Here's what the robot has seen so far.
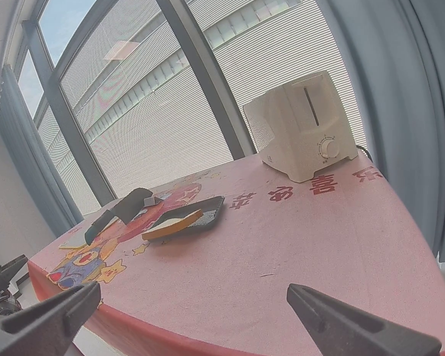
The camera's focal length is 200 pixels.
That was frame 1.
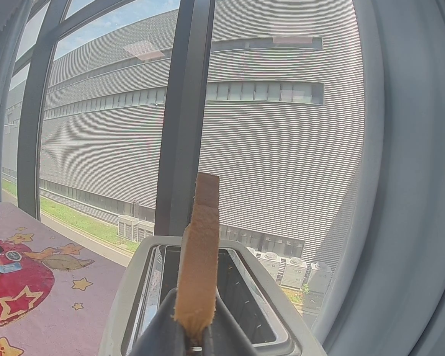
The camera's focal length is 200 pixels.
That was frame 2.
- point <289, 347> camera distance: 0.09 m
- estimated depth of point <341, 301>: 0.39 m
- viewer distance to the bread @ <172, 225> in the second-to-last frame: 0.27 m
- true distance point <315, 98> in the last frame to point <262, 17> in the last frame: 0.37 m
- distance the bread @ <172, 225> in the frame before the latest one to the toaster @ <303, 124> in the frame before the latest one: 0.26 m
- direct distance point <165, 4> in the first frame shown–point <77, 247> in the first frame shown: 1.11 m
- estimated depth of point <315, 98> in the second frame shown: 0.57 m
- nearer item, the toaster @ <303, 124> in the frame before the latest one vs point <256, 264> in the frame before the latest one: point <256, 264> in the frame before the latest one
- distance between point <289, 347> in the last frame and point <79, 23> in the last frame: 1.82 m
